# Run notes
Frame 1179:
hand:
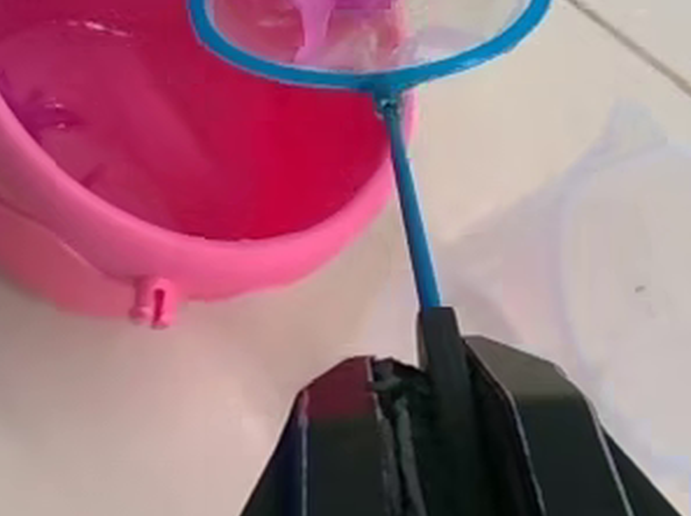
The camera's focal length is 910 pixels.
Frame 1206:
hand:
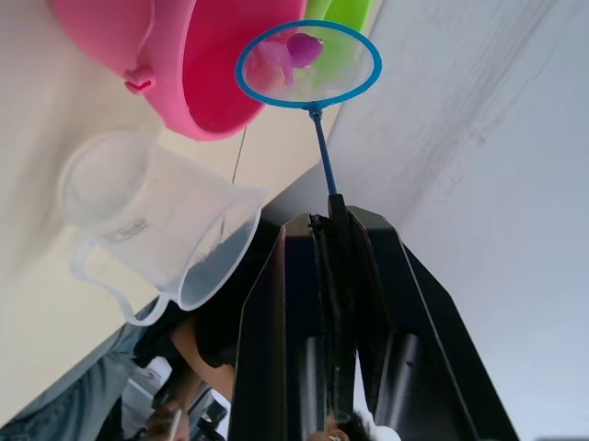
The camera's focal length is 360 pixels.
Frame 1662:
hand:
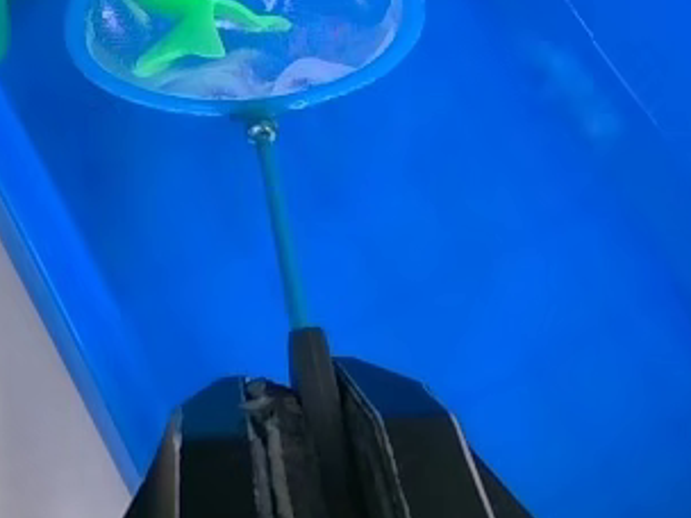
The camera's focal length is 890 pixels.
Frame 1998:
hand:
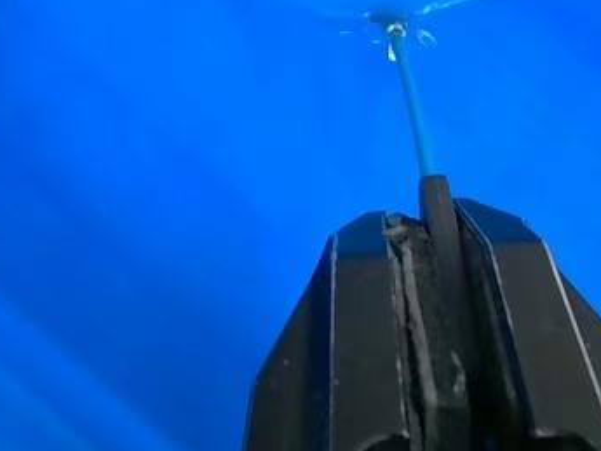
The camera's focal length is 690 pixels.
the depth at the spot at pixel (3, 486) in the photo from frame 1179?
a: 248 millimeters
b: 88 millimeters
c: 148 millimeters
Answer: a
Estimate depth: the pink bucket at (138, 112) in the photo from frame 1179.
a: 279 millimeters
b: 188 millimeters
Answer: a
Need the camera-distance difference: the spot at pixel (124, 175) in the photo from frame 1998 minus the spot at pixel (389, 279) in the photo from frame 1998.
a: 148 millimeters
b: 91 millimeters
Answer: b
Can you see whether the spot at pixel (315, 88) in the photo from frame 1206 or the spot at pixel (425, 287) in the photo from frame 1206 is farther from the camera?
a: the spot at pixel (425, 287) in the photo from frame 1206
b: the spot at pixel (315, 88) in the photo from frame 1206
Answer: b
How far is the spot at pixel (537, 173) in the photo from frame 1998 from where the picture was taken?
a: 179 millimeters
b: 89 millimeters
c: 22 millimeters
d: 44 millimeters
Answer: a
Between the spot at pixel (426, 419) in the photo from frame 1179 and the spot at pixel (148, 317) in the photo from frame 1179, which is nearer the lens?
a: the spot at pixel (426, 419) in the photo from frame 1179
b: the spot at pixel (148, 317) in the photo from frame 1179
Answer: a
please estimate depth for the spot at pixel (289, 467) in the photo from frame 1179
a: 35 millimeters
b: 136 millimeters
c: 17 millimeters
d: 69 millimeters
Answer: d
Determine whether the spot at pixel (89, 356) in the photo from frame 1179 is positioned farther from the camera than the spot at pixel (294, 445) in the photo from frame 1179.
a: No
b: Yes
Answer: b
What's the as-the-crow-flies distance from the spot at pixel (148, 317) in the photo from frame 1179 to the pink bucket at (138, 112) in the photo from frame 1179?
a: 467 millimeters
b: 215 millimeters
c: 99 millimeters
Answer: c
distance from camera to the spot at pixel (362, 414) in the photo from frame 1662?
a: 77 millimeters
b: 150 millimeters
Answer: a
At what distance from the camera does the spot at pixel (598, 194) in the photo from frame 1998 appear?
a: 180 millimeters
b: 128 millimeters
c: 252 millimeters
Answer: a
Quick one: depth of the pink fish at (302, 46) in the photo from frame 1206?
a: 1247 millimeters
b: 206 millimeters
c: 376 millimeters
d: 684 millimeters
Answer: b
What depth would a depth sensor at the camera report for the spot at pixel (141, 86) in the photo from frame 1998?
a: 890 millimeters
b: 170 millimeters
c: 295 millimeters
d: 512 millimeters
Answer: b
